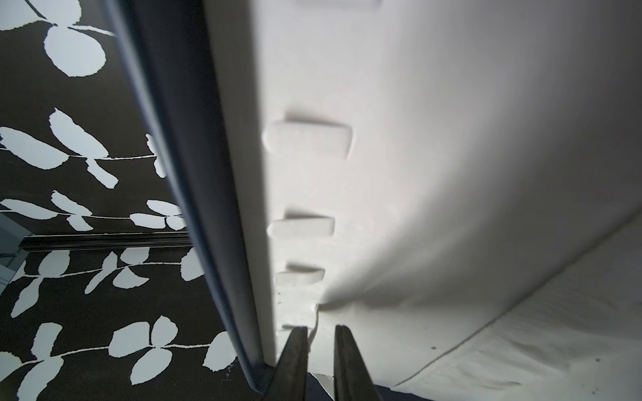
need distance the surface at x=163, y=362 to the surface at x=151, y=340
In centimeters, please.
about 6.0 centimeters
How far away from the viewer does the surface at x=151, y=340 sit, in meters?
about 0.558 meters
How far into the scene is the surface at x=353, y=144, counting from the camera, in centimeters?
about 4.8 centimeters
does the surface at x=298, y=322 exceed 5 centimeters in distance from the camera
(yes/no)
yes
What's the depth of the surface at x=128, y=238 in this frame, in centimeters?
about 68.2 centimeters
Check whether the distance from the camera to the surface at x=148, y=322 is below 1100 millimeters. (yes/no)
yes
